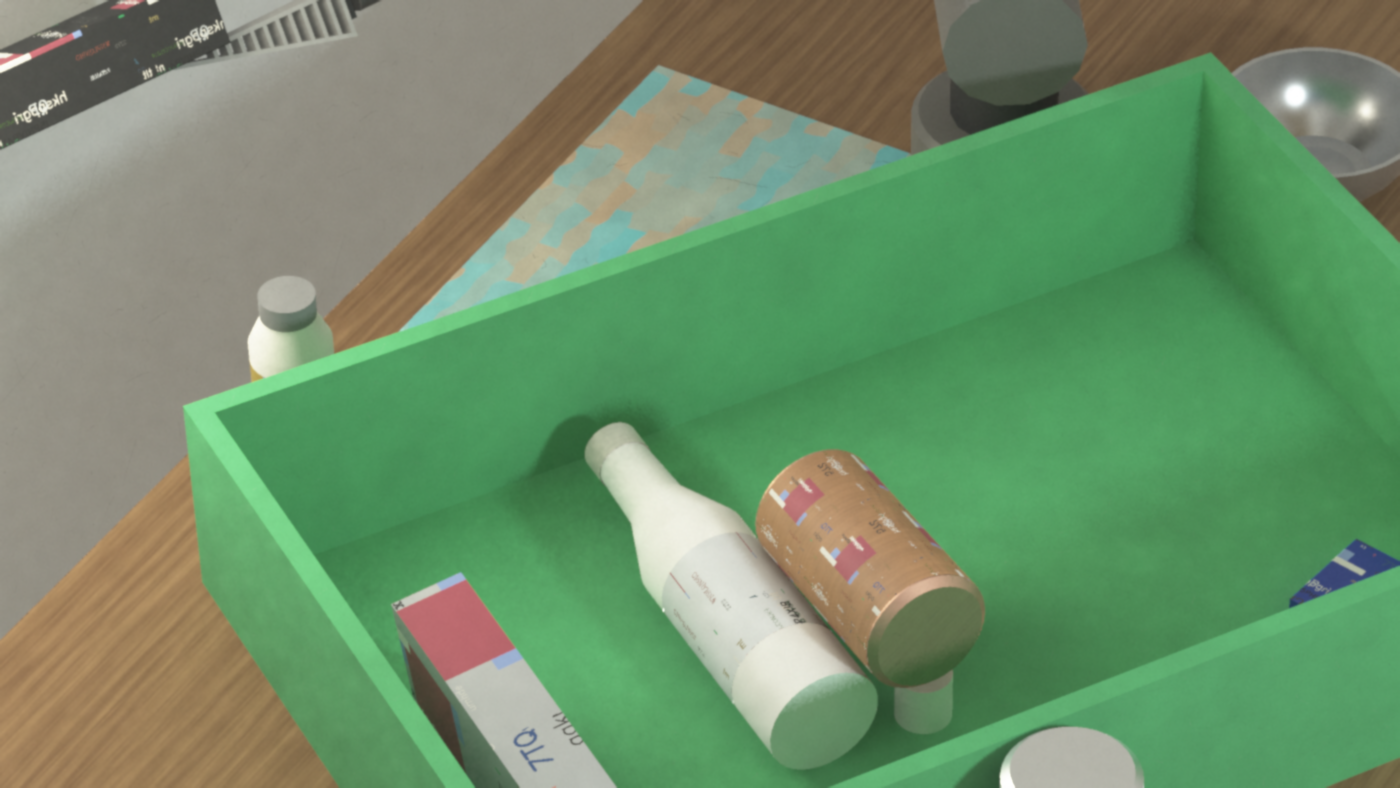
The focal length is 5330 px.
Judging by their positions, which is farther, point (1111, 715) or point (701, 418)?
point (701, 418)

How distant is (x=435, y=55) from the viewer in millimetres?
3366

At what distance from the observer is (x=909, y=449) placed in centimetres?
280.1

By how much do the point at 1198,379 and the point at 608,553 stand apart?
13.33 inches

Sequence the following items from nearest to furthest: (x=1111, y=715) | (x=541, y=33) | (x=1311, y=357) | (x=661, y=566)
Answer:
(x=1111, y=715)
(x=661, y=566)
(x=1311, y=357)
(x=541, y=33)

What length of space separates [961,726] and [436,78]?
87.1 centimetres

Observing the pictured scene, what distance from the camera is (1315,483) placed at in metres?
2.776

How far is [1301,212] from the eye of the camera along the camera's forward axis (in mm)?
2801

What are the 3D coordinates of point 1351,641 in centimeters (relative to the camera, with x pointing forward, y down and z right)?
(255.3, 11.8, 31.2)

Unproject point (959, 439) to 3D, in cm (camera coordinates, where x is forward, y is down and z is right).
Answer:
(280.6, 2.4, 13.7)

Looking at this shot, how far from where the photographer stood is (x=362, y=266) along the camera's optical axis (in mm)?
3375

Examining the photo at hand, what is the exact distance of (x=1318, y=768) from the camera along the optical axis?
260.1 centimetres

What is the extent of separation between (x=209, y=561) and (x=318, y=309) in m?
0.647

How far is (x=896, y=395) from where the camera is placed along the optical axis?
9.298ft

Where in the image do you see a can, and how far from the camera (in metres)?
[870,568], 2.585 metres

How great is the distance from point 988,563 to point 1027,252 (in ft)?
0.702

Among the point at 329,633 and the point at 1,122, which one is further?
the point at 1,122

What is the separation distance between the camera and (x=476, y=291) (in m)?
2.907
